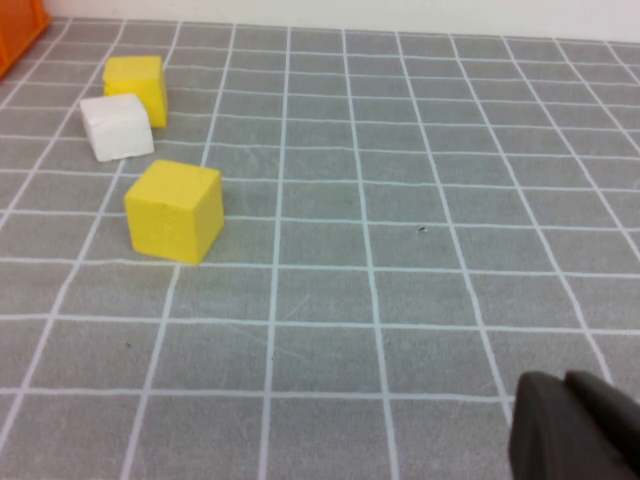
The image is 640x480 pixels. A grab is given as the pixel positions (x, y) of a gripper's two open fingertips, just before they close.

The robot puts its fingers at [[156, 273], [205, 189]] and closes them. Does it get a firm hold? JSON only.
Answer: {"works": true}

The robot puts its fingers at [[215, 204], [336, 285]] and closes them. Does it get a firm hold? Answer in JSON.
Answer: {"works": false, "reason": "finger_hits_object"}

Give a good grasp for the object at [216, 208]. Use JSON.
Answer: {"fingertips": [[103, 213], [258, 236]]}

